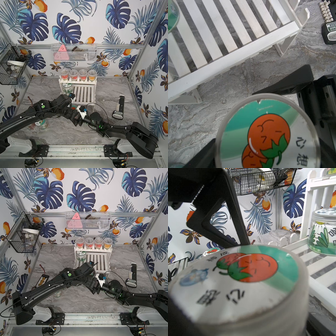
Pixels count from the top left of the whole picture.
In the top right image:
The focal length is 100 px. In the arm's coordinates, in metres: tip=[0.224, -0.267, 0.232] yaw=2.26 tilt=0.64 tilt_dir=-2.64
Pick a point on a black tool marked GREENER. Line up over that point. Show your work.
Black tool marked GREENER: pixel (335, 30)
Where the gripper would land: (266, 144)
Offset right in the picture: about 0.278 m
Offset up in the picture: about 0.278 m
Picture right, in the arm's axes = (cos(yaw), sin(yaw)) = (cos(2.26), sin(2.26)) = (-0.636, 0.772)
Picture up, in the arm's axes = (-sin(yaw), cos(yaw)) = (-0.772, -0.636)
Move = offset right * picture right + offset up * picture up = 0.278 * (-0.636, 0.772) + 0.278 * (-0.772, -0.636) = (-0.391, 0.038) m
New position = tip + move = (0.224, -0.267) + (-0.391, 0.038) = (-0.167, -0.229) m
Distance to move = sqrt((-0.391)^2 + 0.038^2) = 0.393 m
Lined up before the move (within 0.02 m)? 0.393 >= 0.02, so no
